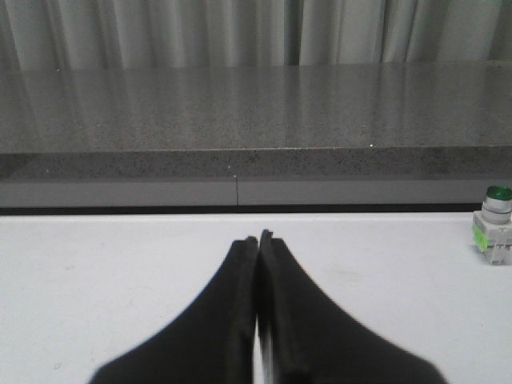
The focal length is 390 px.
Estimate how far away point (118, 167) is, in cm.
52.6
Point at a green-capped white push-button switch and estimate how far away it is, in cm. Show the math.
Position in the image: (496, 225)
Edges: (492, 186), (492, 263)
Span in the image = 263 - 186 = 77 px
Real span ≈ 8.4 cm
Depth = focal length × real span / span in the image = 390 × 8.4 / 77 = 42.5 cm
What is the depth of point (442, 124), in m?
0.561
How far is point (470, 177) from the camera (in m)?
0.504
